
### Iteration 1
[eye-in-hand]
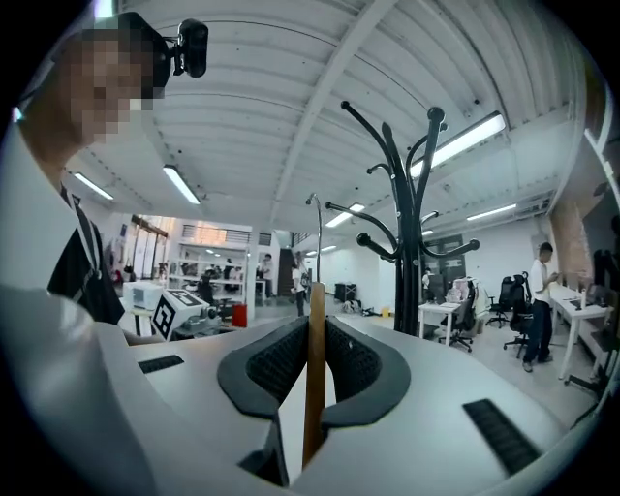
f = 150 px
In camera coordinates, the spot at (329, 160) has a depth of 191 cm.
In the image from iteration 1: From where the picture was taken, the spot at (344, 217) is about 283 cm away.

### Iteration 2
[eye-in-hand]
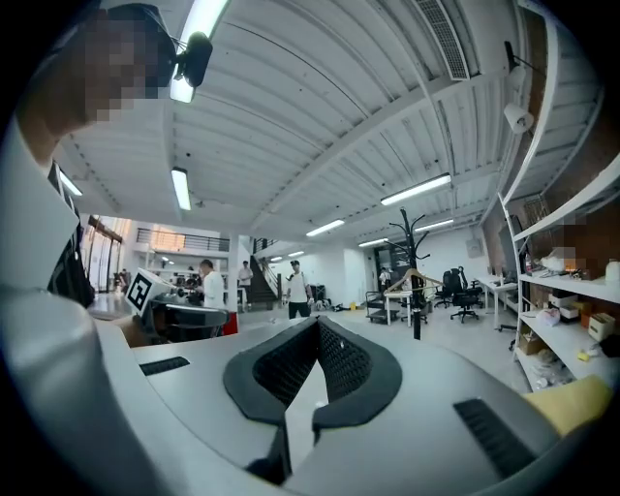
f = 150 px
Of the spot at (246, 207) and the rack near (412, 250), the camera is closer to the rack near (412, 250).
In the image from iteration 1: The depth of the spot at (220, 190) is 267 cm.
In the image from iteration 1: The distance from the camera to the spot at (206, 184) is 242 cm.
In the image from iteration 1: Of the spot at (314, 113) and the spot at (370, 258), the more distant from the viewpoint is the spot at (370, 258).
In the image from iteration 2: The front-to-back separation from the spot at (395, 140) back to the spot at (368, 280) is 411 cm.
